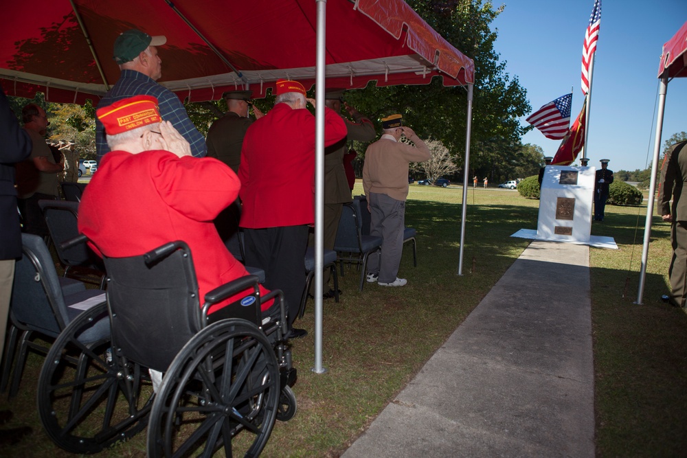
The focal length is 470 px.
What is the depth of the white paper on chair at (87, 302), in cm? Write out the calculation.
Edges: (70, 307), (105, 294)
Actual size: about 24.1 cm
Apparent size = sqrt((105 - 70)^2 + (307 - 294)^2) = 37 px
Distance from the camera = focal length * actual size / apparent size = 470 * 24.1 / 37 = 306.1 cm
